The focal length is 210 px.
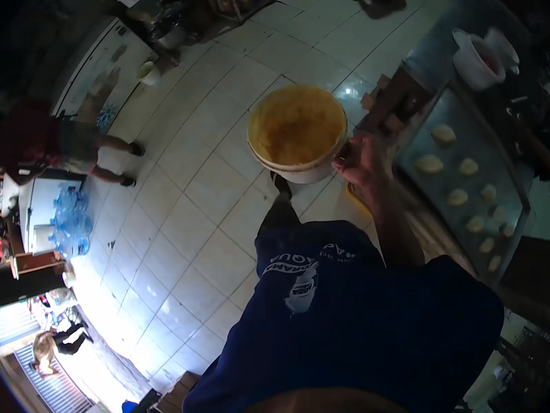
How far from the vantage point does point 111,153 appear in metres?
1.652

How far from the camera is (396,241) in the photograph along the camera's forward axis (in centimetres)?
36.2

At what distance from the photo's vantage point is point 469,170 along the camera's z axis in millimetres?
441

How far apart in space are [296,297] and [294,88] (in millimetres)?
469

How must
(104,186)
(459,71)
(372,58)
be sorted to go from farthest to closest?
1. (104,186)
2. (372,58)
3. (459,71)

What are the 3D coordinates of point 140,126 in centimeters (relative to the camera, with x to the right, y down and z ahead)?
(-132.8, -77.5, 164.8)

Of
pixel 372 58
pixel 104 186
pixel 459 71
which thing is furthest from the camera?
pixel 104 186

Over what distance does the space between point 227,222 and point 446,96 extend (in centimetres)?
152.7

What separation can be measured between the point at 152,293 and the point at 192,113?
1758 millimetres

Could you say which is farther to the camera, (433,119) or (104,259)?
(104,259)

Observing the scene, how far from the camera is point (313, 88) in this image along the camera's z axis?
45.8 cm

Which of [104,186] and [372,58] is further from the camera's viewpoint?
[104,186]

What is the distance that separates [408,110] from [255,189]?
3.803ft

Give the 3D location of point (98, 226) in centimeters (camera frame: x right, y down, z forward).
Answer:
(-206.6, 24.1, 182.0)

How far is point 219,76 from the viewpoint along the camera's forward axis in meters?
1.541

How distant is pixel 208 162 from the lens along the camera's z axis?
5.099ft

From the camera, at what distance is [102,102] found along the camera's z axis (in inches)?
59.07

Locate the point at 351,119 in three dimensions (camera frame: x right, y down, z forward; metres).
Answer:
(0.592, -0.670, 1.460)

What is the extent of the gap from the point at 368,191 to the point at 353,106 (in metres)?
1.377

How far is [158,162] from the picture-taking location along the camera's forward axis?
63.70 inches

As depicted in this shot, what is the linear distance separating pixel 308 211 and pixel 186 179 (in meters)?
0.995

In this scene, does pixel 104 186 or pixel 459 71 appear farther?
pixel 104 186

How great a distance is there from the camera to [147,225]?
1.687 meters
